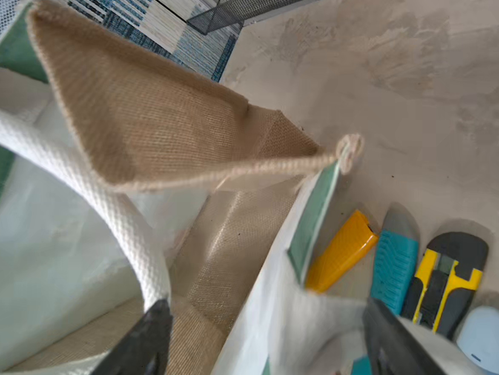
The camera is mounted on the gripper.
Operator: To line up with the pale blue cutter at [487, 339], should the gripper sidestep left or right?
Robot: right
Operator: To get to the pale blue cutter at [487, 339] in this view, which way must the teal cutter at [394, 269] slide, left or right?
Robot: right
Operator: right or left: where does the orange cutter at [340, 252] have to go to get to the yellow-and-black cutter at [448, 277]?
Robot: right
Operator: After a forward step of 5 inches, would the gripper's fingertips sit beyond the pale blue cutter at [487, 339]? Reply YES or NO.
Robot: YES
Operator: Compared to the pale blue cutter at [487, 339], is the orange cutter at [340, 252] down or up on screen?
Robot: up
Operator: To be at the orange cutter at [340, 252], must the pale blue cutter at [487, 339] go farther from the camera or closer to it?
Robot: farther
